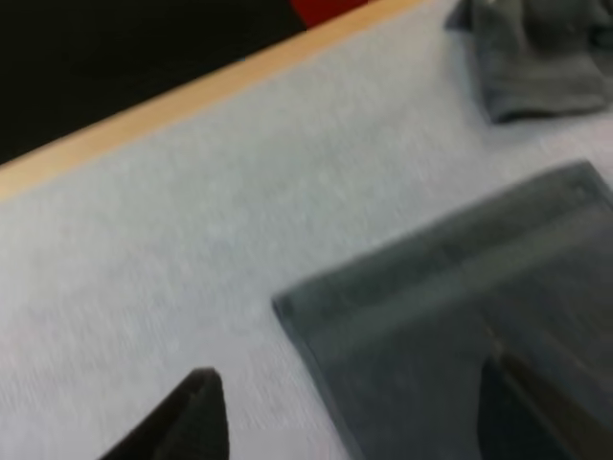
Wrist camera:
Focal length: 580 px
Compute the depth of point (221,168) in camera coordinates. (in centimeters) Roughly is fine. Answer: 48 centimeters
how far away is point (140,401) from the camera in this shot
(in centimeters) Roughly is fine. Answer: 39 centimeters
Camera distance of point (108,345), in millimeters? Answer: 415 millimeters
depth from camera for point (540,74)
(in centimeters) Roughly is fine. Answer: 48 centimeters
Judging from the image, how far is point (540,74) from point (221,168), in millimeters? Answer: 271 millimeters
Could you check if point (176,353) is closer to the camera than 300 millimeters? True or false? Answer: False
